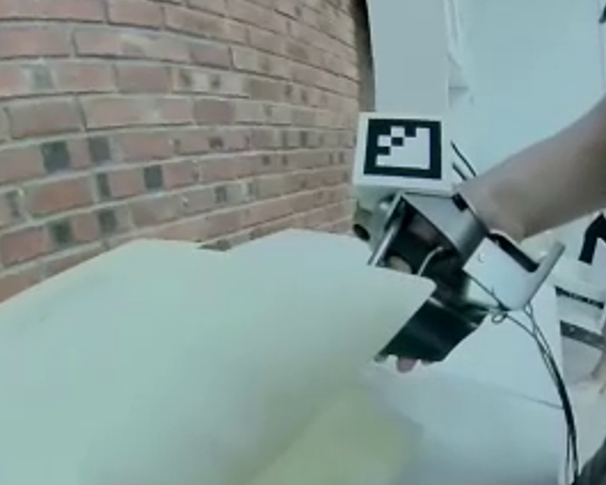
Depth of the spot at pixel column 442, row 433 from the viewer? Roughly 269 millimetres.
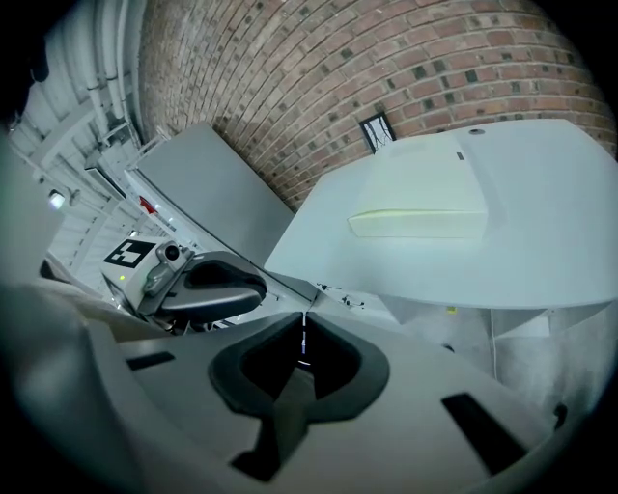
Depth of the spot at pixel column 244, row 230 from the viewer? Roughly 829 millimetres.
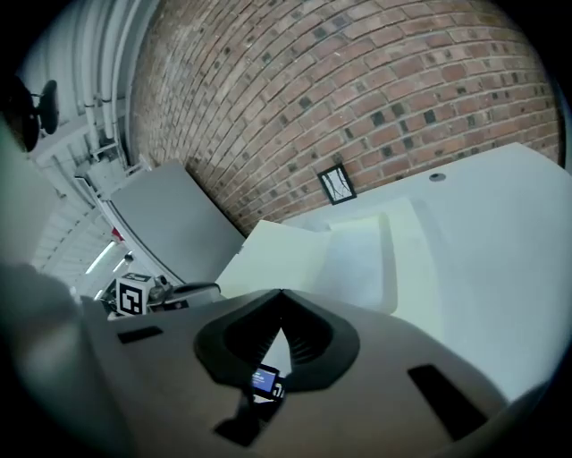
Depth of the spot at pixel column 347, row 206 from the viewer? Roughly 509 millimetres.
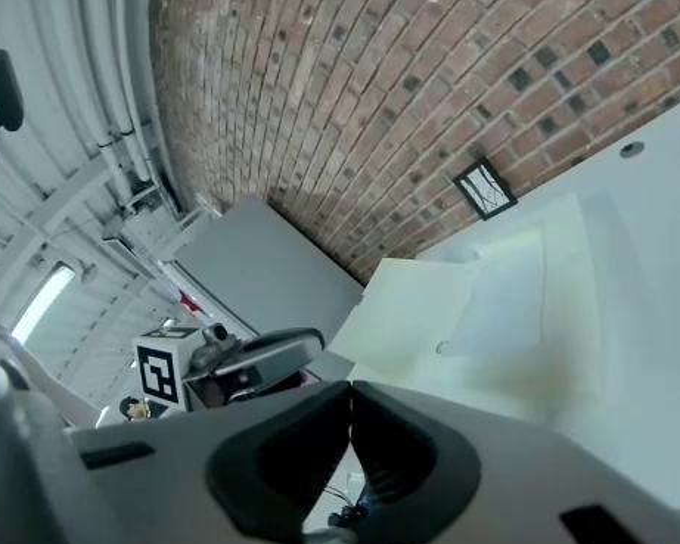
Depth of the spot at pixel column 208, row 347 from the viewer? Roughly 213 millimetres.
